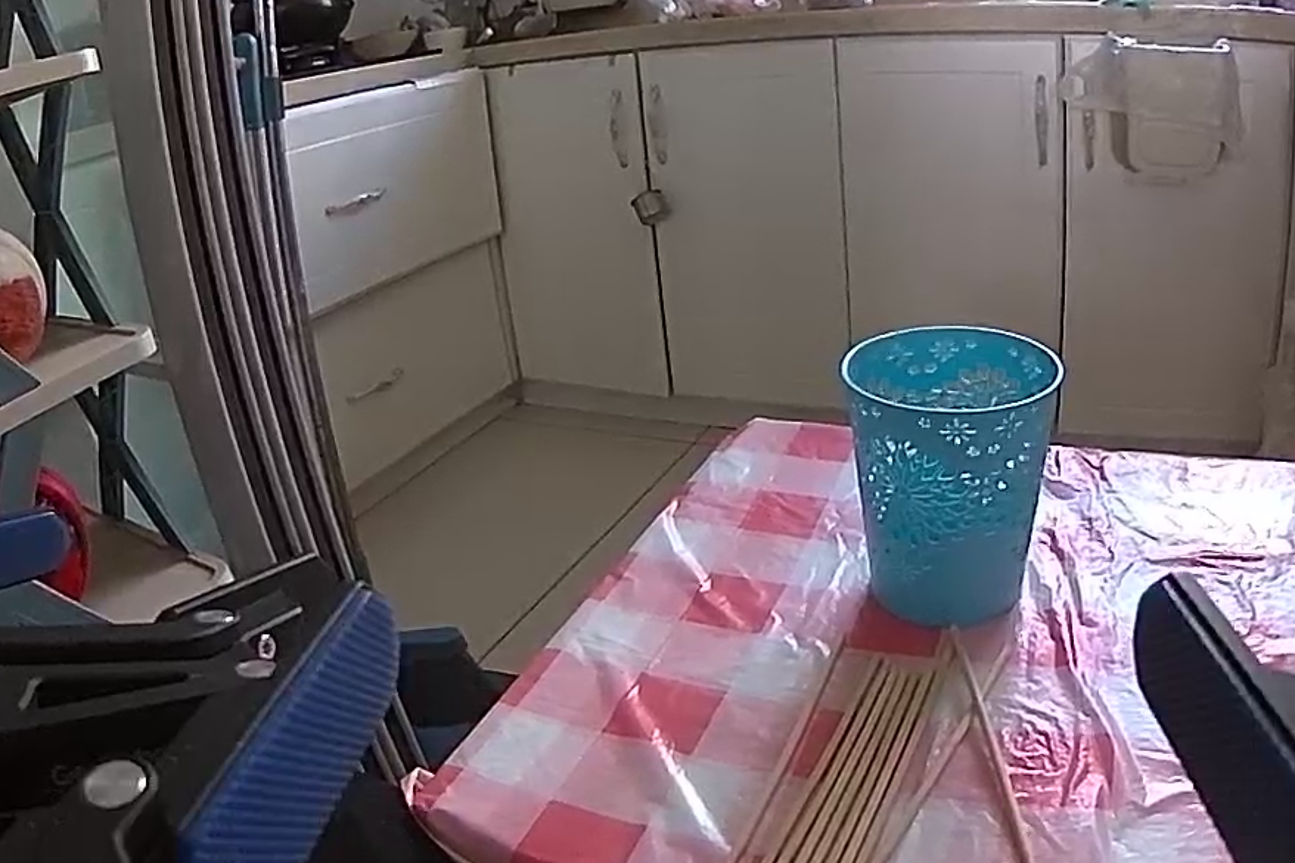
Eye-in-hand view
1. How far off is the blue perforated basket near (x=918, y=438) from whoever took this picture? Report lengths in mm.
489 millimeters
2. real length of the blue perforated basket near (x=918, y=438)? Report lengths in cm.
19.4 centimeters
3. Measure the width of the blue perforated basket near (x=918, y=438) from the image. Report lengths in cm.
10.7 centimeters
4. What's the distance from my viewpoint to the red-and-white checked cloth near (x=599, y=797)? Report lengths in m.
0.415 meters
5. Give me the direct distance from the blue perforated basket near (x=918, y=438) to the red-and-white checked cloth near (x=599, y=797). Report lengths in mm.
257 millimeters
